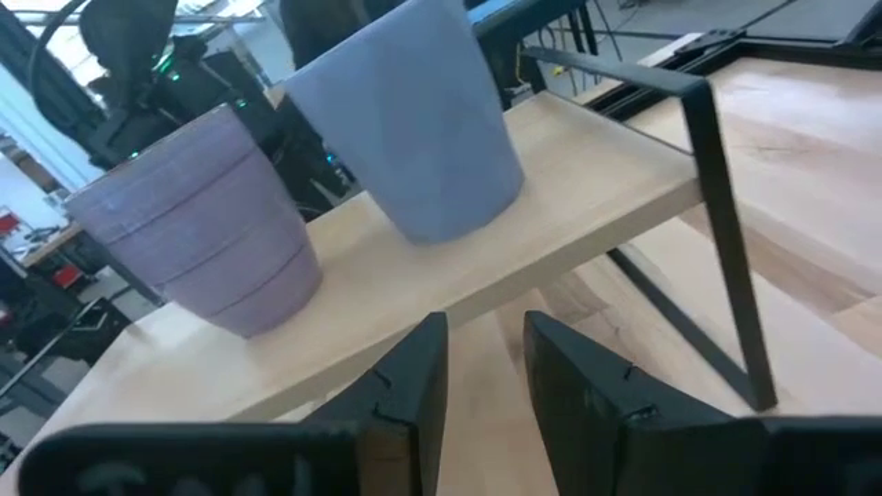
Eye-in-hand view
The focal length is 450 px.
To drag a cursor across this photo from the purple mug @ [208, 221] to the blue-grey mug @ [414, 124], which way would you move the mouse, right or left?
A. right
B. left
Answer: A
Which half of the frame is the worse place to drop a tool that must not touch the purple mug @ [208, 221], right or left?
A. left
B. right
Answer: A
